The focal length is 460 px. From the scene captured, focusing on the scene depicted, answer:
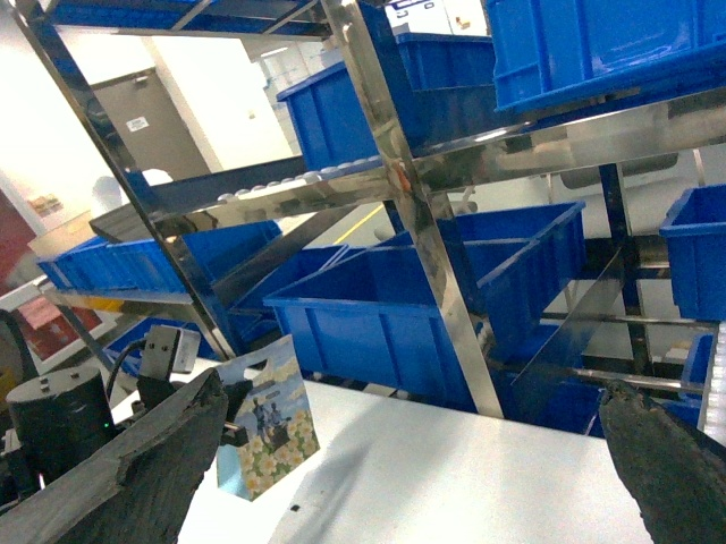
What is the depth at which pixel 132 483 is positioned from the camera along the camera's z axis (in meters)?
0.066

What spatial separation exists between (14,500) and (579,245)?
1.080m

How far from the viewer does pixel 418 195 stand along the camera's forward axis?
1.494 feet

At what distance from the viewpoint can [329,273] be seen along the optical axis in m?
1.071

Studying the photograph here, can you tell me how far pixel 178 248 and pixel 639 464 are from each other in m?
0.970

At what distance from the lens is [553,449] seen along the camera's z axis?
1.677 feet

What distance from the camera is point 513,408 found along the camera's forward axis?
59.1 centimetres

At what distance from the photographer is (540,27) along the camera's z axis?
324 millimetres

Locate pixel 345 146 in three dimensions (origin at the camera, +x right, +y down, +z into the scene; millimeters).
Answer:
(-50, -261, 865)

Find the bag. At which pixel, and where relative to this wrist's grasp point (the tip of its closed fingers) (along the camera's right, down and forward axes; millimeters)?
(272,425), offset (-120, 138, 406)

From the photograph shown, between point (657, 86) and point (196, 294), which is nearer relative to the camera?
point (657, 86)

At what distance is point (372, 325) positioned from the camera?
2.494 ft

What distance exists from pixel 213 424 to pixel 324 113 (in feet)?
2.804

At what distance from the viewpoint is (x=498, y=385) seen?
1.847 feet

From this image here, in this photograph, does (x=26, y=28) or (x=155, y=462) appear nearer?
(x=155, y=462)

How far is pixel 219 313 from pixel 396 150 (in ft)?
2.209

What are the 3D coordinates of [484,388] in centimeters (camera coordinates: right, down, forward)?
(14.1, 13.2, 56.4)

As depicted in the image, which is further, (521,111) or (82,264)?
(82,264)
